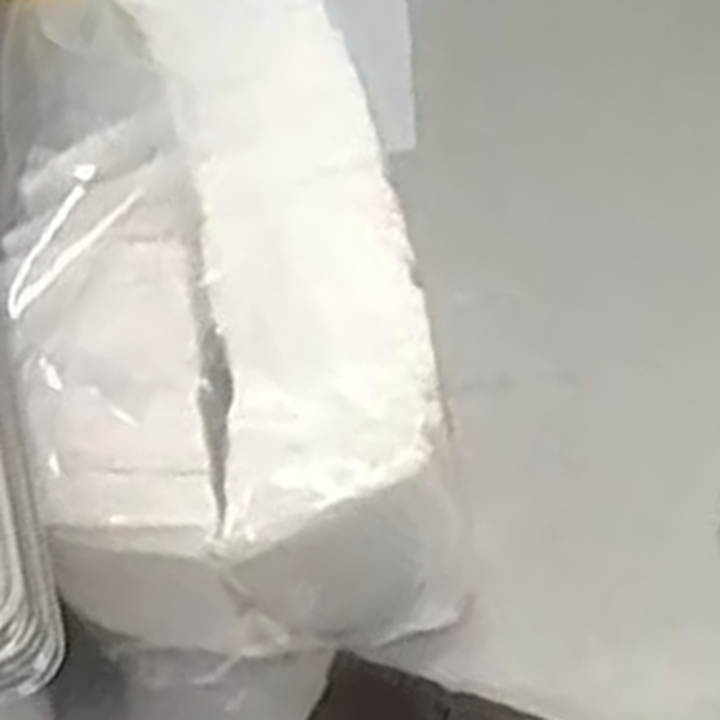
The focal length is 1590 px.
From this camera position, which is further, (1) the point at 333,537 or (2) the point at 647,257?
(2) the point at 647,257

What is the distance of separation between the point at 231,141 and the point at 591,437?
0.208 meters

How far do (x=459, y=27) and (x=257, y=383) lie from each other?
14.52 inches

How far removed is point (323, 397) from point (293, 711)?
0.143 meters

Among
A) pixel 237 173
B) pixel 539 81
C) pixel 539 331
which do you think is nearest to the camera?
pixel 237 173

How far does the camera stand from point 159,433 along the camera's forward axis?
1.769ft

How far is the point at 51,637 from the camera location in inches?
19.04

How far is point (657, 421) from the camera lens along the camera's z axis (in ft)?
2.279

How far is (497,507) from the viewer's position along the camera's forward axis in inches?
26.50

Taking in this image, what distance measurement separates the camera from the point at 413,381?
540 millimetres

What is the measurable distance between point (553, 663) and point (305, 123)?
23.3cm

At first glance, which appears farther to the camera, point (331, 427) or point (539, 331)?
point (539, 331)

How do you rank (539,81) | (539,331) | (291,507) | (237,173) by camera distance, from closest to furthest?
(291,507) < (237,173) < (539,331) < (539,81)

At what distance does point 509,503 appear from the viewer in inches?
26.49

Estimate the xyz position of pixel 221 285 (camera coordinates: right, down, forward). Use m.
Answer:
(-0.048, -0.026, 0.566)

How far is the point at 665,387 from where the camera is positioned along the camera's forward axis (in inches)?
27.88

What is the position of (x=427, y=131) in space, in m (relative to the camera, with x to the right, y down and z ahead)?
(0.034, -0.114, 0.796)

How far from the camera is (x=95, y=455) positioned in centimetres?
53.4

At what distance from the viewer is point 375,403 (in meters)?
0.535

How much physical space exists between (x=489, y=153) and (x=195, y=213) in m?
0.249

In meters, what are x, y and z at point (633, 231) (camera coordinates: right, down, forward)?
(0.134, -0.063, 0.772)

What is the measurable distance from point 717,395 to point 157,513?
28.7 cm

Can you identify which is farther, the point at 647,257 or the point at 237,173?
the point at 647,257
